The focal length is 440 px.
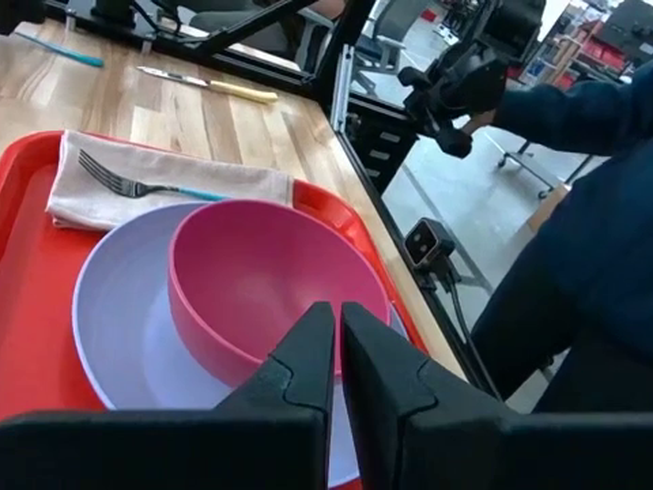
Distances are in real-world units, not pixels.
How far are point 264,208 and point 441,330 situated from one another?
238mm

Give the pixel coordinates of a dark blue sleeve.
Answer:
(584, 117)

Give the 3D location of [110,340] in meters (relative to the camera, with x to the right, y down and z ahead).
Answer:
(-0.140, 0.062, 0.276)

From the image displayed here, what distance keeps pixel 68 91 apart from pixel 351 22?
1.523ft

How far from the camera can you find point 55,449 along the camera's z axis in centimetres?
3.4

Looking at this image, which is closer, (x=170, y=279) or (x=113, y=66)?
(x=170, y=279)

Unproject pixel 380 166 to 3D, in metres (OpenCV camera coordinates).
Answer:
(0.111, -0.164, 0.938)

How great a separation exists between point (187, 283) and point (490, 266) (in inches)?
87.81

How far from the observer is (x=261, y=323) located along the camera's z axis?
1.112 feet

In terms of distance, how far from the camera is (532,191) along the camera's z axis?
3.589 meters

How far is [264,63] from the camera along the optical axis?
794 mm

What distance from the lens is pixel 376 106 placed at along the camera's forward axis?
866 mm

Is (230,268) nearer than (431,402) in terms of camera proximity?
No

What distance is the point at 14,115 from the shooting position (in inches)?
16.89

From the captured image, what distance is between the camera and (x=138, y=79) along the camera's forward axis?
600 mm

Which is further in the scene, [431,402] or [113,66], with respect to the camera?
[113,66]

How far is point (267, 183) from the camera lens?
0.492 metres

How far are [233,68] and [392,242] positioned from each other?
1.424 feet
